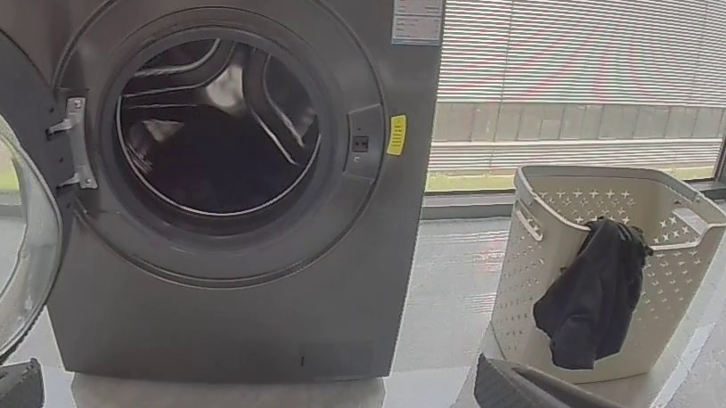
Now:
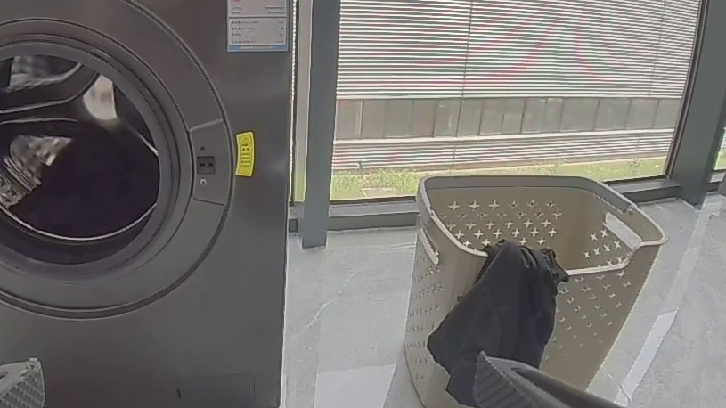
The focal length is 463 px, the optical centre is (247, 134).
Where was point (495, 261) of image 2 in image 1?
[597, 233]
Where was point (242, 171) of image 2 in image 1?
[393, 150]
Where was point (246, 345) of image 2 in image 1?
[371, 313]
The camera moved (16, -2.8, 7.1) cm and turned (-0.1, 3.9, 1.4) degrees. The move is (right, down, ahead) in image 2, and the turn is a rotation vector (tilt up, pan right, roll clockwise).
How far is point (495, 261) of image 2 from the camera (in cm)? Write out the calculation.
Same point in image 1: (597, 233)
Lens distortion: too large to triangulate
Estimated depth ≈ 53.5 cm
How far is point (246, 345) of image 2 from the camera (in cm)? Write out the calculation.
Same point in image 1: (371, 313)
Lens distortion: too large to triangulate
Estimated depth ≈ 64.8 cm
